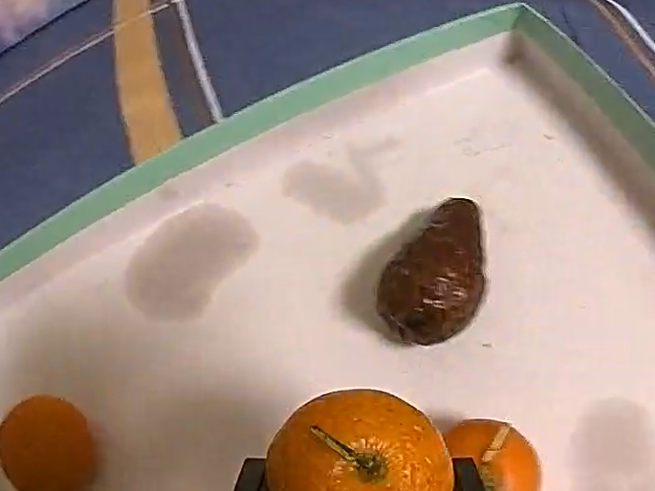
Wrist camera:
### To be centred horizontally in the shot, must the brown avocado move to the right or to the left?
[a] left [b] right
a

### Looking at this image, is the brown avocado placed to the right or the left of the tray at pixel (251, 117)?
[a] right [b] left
a

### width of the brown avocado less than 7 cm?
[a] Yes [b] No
a

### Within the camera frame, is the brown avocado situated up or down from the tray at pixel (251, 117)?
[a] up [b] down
b

